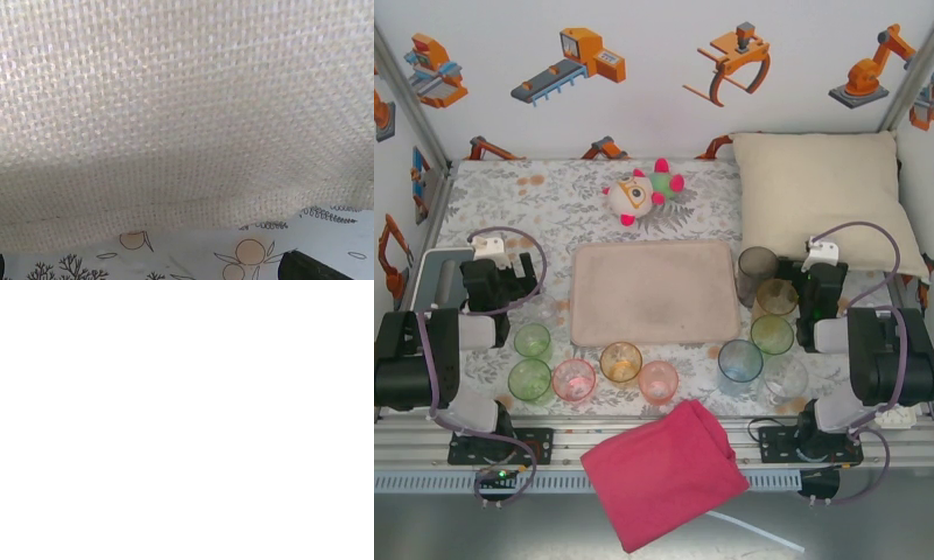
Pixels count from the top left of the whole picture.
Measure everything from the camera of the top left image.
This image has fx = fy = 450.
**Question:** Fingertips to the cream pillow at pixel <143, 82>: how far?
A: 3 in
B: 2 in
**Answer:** A

